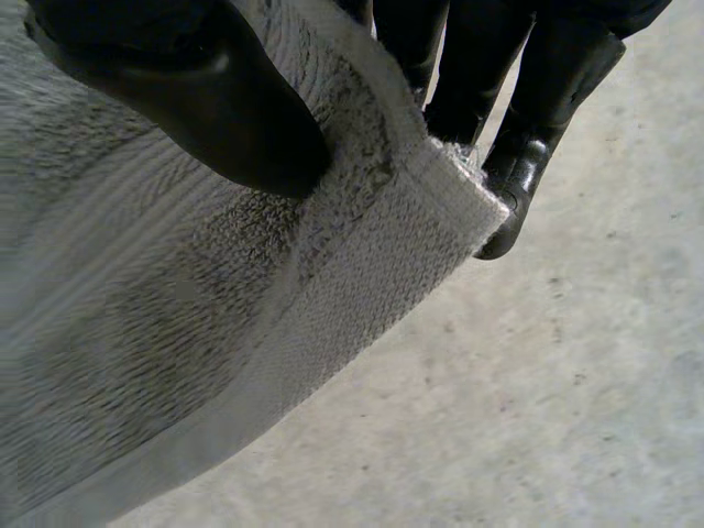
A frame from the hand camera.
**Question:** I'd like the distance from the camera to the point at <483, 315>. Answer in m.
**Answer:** 0.614

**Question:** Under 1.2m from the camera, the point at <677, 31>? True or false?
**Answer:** true

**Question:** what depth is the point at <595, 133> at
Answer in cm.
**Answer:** 66.5

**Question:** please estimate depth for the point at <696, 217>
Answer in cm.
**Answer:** 68.3

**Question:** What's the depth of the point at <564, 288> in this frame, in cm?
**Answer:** 63.8

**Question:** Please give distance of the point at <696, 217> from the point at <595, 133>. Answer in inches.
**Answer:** 8.5

